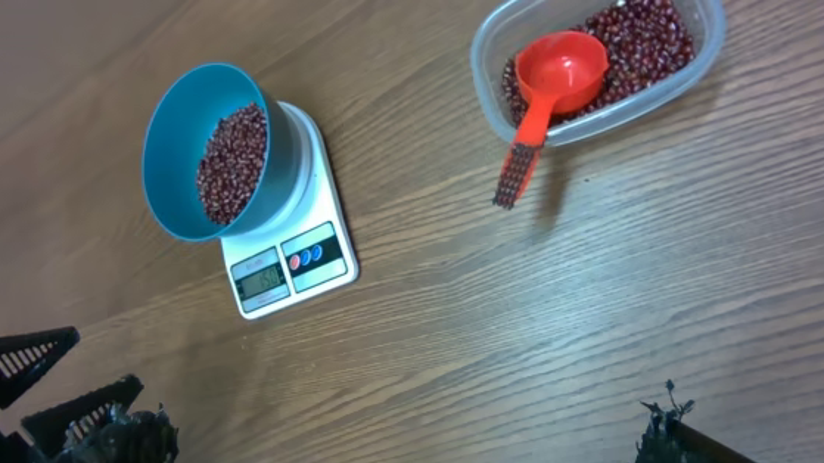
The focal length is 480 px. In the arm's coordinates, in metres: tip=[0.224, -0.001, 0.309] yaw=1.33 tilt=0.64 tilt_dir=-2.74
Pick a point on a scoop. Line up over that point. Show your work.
Scoop: at (560, 65)
Spot straight below the gripper: (576, 333)
Error right in the picture ≈ -0.004 m
Error up in the picture ≈ 0.210 m
Picture right, in the arm's axes = (cos(yaw), sin(yaw)) = (cos(1.33), sin(1.33)) = (0.238, 0.971)
Picture up, in the arm's axes = (-sin(yaw), cos(yaw)) = (-0.971, 0.238)
Move = error right × picture right + error up × picture up = -0.004 × (0.238, 0.971) + 0.210 × (-0.971, 0.238) = (-0.205, 0.046) m
New position = tip + move = (0.224, -0.001) + (-0.205, 0.046) = (0.019, 0.045) m
Length of the move = √((-0.205)² + 0.046²) = 0.210 m
Lined up to begin with (within 0.02 m)? 0.210 ≥ 0.02, so no
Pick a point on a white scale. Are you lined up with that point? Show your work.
White scale: at (289, 258)
Spot straight below the gripper: (576, 333)
Error right in the picture ≈ -0.279 m
Error up in the picture ≈ 0.067 m
Picture right, in the arm's axes = (cos(yaw), sin(yaw)) = (cos(1.33), sin(1.33)) = (0.238, 0.971)
Picture up, in the arm's axes = (-sin(yaw), cos(yaw)) = (-0.971, 0.238)
Move = error right × picture right + error up × picture up = -0.279 × (0.238, 0.971) + 0.067 × (-0.971, 0.238) = (-0.131, -0.255) m
New position = tip + move = (0.224, -0.001) + (-0.131, -0.255) = (0.093, -0.256) m
Length of the move = √((-0.131)² + (-0.255)²) = 0.287 m
Lined up (within 0.02 m)? 0.287 ≥ 0.02, so no
